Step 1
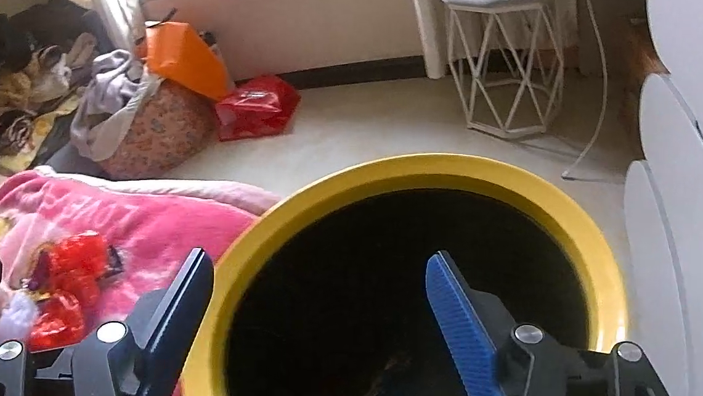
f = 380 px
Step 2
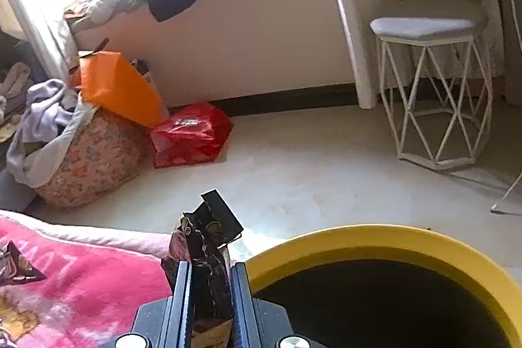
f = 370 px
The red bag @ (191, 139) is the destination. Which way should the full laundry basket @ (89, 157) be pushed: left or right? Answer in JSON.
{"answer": "right"}

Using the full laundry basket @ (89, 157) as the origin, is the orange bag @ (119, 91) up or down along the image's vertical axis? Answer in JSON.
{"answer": "up"}

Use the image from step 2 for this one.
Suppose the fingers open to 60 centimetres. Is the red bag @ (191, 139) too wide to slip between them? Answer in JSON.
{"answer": false}

